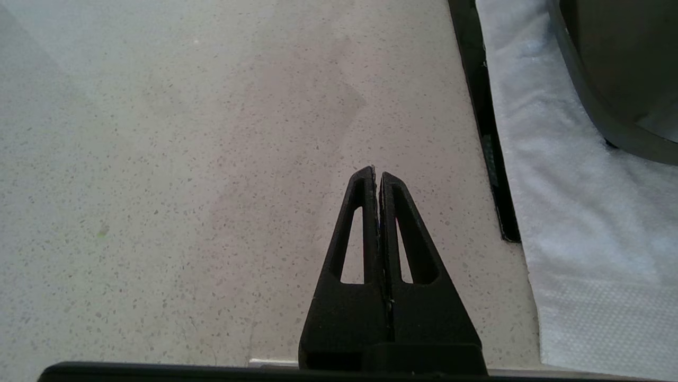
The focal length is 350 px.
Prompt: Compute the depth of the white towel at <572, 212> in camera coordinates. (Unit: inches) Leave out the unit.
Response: 12.7

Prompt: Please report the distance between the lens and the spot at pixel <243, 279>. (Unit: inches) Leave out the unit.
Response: 12.3

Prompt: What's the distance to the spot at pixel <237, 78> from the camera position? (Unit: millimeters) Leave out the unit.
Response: 465

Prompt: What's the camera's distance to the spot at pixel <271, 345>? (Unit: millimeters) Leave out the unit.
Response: 281

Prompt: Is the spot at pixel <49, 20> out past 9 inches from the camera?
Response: yep

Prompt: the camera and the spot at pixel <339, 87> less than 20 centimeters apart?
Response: nope

